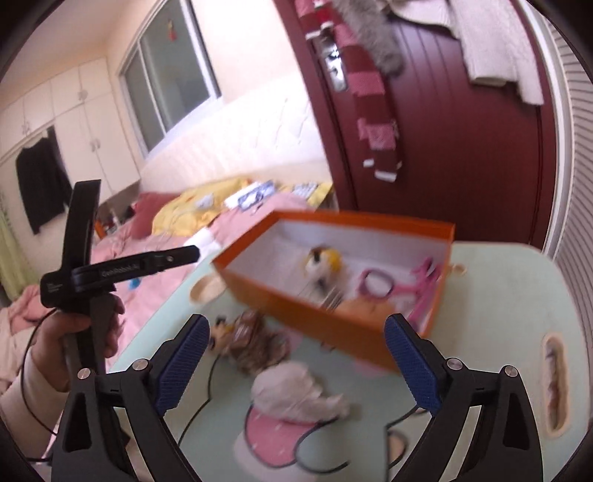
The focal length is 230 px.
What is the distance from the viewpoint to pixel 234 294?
268 mm

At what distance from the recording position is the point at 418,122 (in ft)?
1.69

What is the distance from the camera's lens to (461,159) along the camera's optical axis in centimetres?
50.1

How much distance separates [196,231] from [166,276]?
0.28 meters

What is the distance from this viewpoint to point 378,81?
1.455 ft

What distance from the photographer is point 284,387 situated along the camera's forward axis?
0.14 meters

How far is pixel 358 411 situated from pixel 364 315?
8.0 cm

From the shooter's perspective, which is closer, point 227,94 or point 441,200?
point 441,200

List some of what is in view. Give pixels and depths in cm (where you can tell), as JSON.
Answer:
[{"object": "small plush toy", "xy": [321, 263], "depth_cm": 23.0}, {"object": "purple ring", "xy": [376, 284]}, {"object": "open orange box", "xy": [334, 326], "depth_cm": 15.9}, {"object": "crumpled white tissue", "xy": [297, 389], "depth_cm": 14.3}, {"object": "pale green table", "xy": [500, 297]}, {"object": "brown patterned toy", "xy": [252, 341], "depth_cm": 18.0}]

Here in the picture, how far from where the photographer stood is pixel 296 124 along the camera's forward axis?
2.386 ft

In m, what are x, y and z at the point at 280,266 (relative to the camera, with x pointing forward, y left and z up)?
(0.315, 0.022, -0.020)

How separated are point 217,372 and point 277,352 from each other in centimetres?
6.6

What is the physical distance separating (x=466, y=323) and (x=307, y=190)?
2.281ft

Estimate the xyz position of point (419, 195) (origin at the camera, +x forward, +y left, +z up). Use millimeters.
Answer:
(647, -400, 183)

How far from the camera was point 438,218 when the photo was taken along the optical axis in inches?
25.51

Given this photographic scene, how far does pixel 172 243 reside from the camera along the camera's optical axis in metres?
0.85

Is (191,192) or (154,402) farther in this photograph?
(191,192)

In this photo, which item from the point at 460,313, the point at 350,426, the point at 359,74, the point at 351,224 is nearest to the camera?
the point at 350,426
